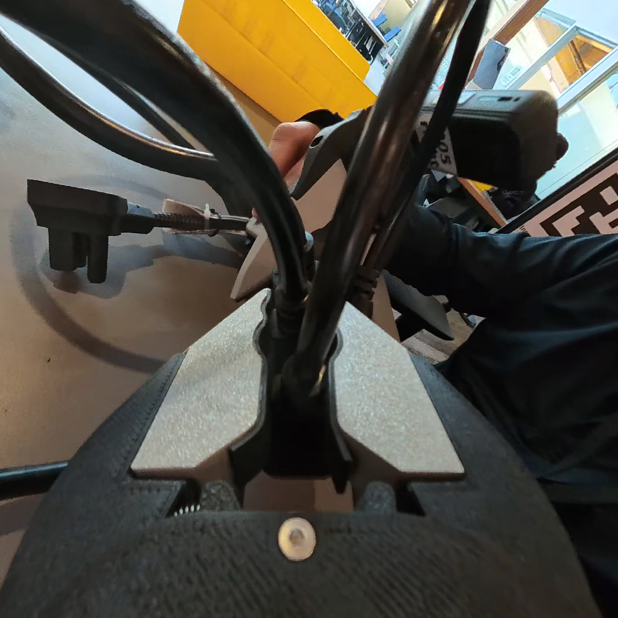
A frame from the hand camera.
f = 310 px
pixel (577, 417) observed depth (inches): 13
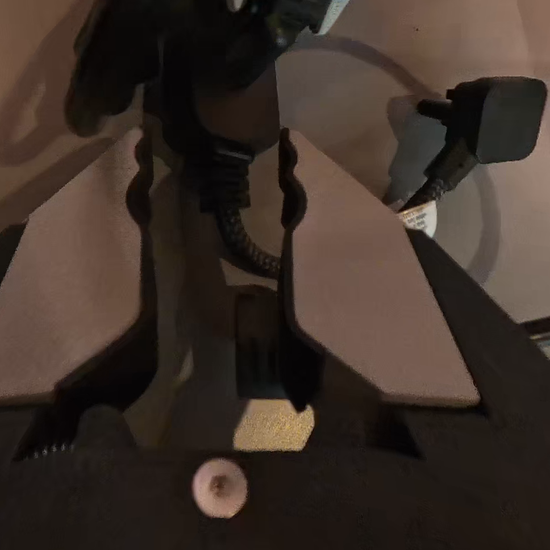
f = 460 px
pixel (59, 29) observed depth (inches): 6
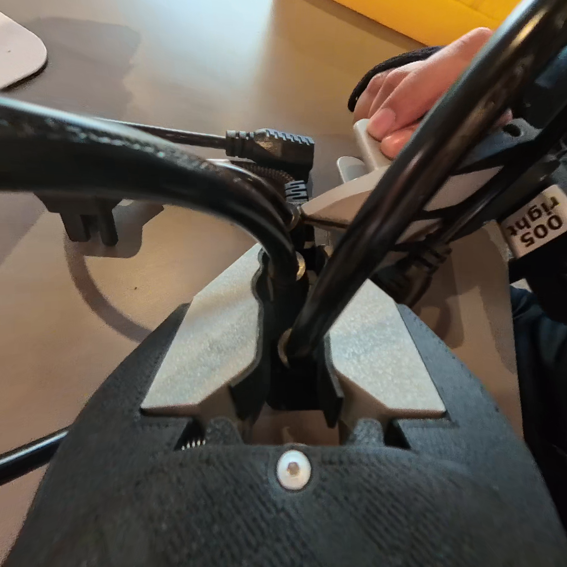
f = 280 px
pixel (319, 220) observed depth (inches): 5
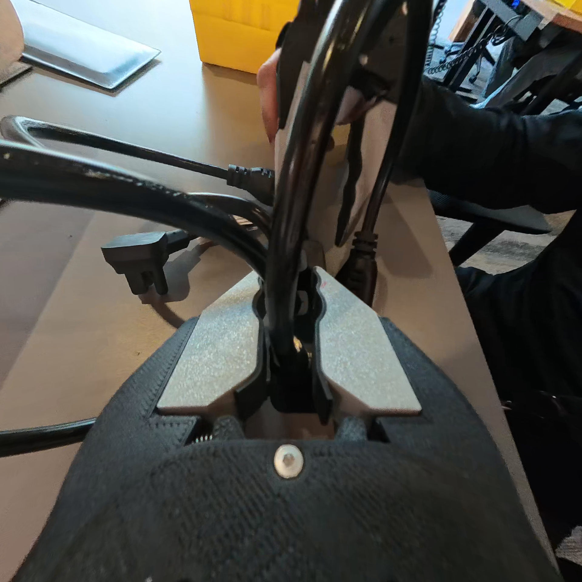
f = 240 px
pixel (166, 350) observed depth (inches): 3
